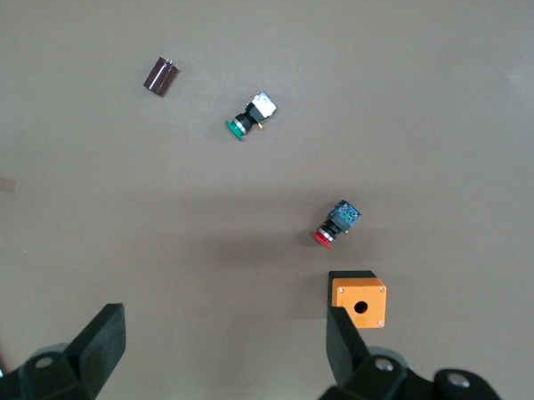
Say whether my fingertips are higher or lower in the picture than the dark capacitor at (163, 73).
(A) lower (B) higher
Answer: A
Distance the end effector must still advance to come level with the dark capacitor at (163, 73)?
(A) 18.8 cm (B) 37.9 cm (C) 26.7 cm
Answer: B
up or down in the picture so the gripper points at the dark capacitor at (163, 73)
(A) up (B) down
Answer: A
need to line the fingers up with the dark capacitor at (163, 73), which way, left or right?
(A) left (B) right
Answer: A
